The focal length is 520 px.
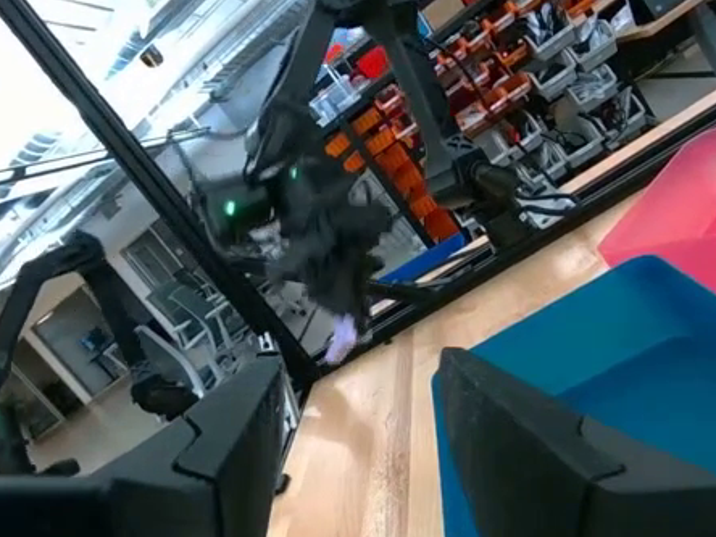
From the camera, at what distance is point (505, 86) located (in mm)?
2239

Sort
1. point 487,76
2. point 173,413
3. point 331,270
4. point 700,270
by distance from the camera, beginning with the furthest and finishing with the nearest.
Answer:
point 487,76 > point 173,413 > point 331,270 > point 700,270

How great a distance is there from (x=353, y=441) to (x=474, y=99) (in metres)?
2.018

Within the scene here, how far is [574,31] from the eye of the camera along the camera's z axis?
2.087 m

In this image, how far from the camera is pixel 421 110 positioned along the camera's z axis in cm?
68.1

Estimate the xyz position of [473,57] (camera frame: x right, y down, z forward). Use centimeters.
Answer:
(46.9, -87.1, 222.3)

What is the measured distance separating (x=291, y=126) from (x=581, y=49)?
6.325ft

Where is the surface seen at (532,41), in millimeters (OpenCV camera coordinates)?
(679, -891, 2130)

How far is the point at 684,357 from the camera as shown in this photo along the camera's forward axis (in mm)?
382

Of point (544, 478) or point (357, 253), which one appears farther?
point (357, 253)

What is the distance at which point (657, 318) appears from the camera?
40.4 cm

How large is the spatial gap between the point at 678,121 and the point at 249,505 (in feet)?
2.776

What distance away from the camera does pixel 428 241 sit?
2920 millimetres

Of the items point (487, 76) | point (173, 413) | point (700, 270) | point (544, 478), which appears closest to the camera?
point (544, 478)

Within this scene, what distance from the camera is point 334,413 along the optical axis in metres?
0.668

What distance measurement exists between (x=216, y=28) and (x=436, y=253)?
2795mm

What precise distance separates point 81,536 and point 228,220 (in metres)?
0.524

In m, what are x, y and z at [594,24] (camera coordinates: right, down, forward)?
(0.895, -0.929, 2.095)

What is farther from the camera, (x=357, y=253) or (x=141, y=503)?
(x=357, y=253)

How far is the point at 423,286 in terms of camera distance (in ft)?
2.431

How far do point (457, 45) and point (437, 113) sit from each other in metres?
1.745

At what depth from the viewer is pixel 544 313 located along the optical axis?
0.417 metres

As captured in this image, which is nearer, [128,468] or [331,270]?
[128,468]
